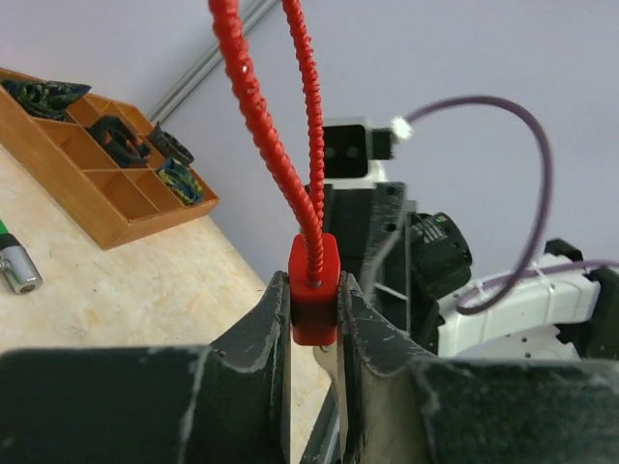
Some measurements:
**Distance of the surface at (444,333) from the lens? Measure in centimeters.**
34.8 centimeters.

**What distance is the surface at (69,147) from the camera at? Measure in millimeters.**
516 millimeters.

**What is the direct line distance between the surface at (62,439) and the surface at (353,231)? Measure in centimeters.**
22.8 centimeters.

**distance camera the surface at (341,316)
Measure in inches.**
4.1 inches.

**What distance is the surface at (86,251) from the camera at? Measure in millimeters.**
433 millimeters.

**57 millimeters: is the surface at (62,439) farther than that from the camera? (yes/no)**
No.

